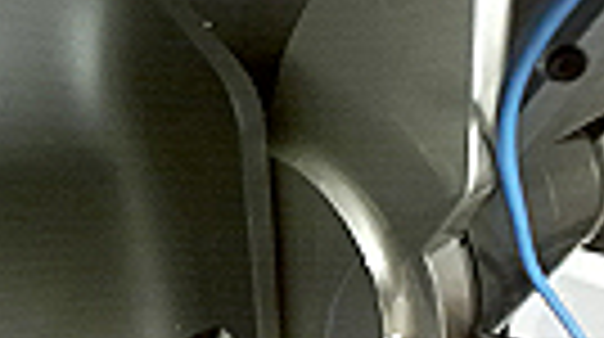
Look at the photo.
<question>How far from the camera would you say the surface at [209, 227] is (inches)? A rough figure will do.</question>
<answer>Close to 6 inches.</answer>
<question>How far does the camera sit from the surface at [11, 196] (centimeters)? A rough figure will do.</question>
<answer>Somewhere near 12 centimeters.</answer>
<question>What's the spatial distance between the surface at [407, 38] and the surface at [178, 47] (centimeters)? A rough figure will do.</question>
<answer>7 centimeters</answer>
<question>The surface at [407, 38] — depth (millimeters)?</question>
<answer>The depth is 106 millimeters.</answer>
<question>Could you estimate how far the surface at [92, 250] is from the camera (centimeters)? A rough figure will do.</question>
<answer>Roughly 14 centimeters from the viewpoint.</answer>
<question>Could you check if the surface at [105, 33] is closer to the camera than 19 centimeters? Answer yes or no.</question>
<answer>Yes</answer>
